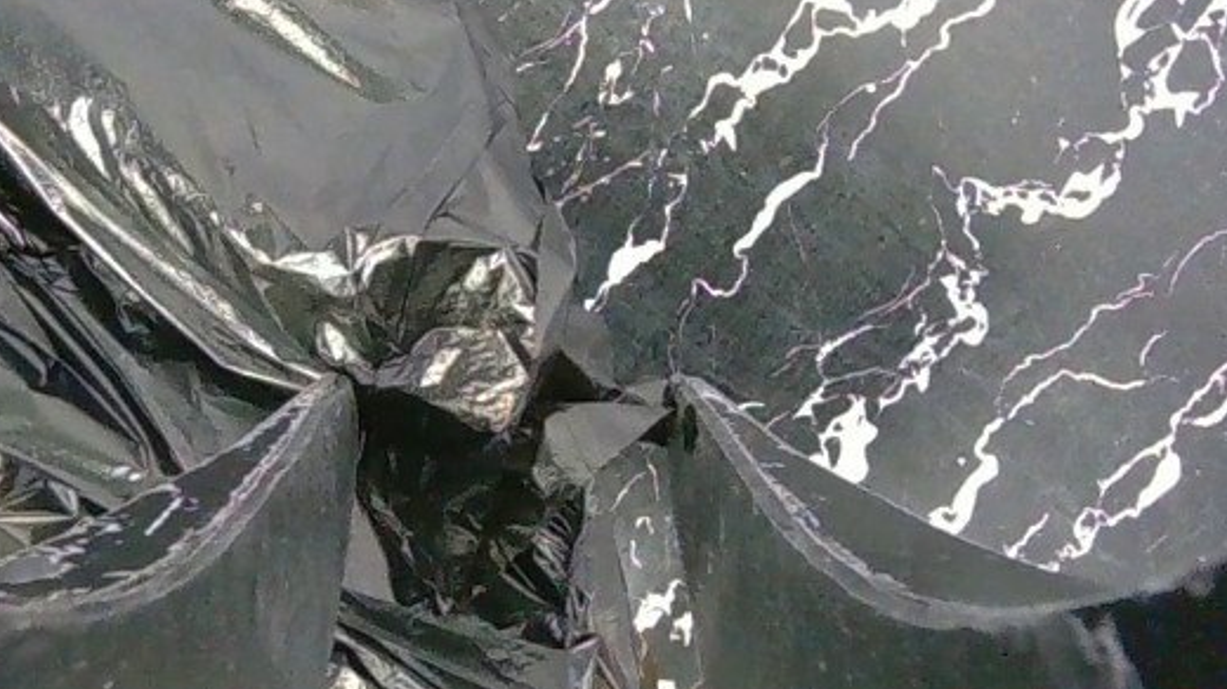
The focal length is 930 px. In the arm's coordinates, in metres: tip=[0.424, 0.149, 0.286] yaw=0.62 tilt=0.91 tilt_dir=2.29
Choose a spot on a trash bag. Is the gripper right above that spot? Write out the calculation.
Trash bag: pixel (142, 166)
Where the gripper would land: (515, 401)
Error right in the image ≈ -0.054 m
Error up in the image ≈ 0.038 m
Image right, in the arm's axes = (cos(yaw), sin(yaw)) = (cos(0.62), sin(0.62)) = (0.814, 0.581)
Image up, in the arm's axes = (-sin(yaw), cos(yaw)) = (-0.581, 0.814)
Move = error right × image right + error up × image up = -0.054 × (0.814, 0.581) + 0.038 × (-0.581, 0.814) = (-0.066, 0.000) m
New position = tip + move = (0.424, 0.149) + (-0.066, 0.000) = (0.358, 0.149) m
Distance to move = √((-0.066)² + 0.000²) = 0.066 m
Lined up (within 0.02 m)? 0.066 ≥ 0.02, so no
